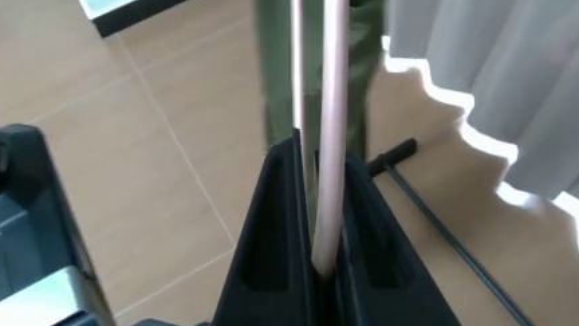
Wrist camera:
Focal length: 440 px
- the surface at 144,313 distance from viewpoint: 108.1 centimeters
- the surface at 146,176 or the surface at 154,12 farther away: the surface at 154,12
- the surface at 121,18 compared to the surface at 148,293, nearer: the surface at 148,293
